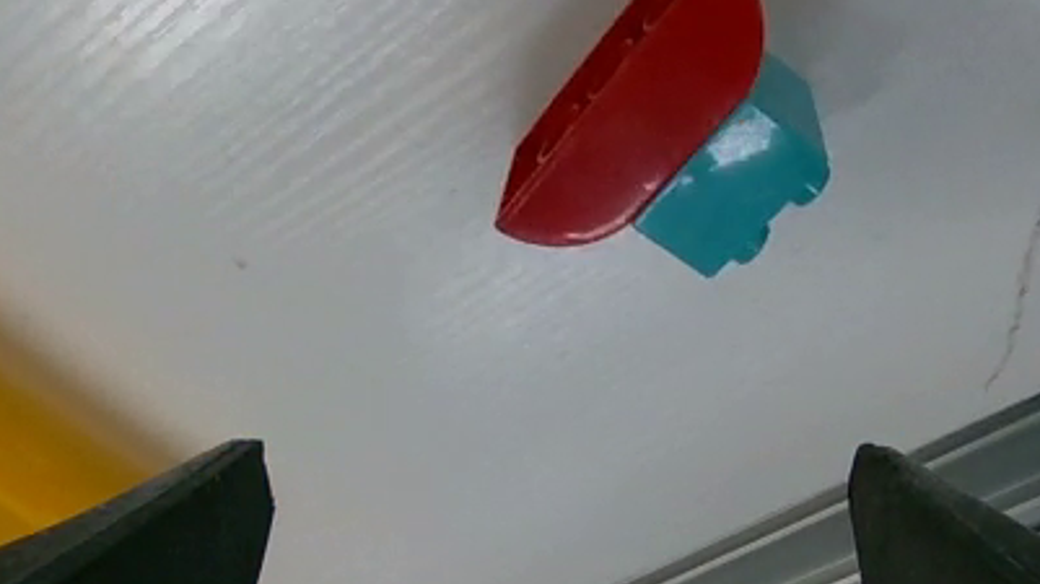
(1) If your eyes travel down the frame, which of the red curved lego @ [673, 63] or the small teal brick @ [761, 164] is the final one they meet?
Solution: the small teal brick
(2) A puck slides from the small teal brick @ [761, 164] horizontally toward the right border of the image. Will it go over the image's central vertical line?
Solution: no
